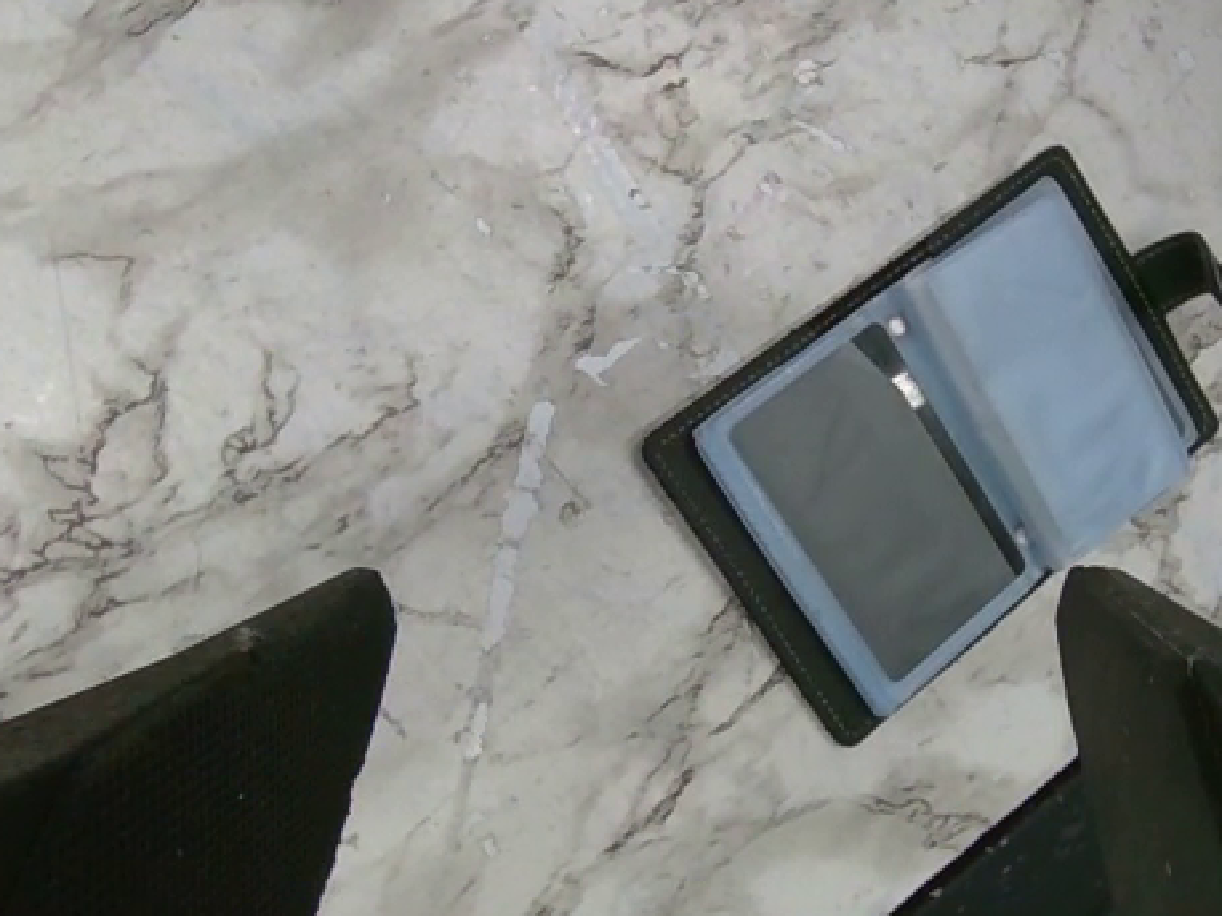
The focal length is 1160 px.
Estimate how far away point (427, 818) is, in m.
0.282
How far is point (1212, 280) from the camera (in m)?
0.325
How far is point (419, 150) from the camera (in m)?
0.280
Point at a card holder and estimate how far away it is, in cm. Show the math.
Position in the image: (970, 419)
Edges: (737, 598), (1212, 259)
Apparent size = sqrt((1212 - 737)^2 + (598 - 259)^2) = 584 px
Actual size ≈ 17.2 cm
Depth = focal length * actual size / apparent size = 1160 * 17.2 / 584 = 34.2 cm
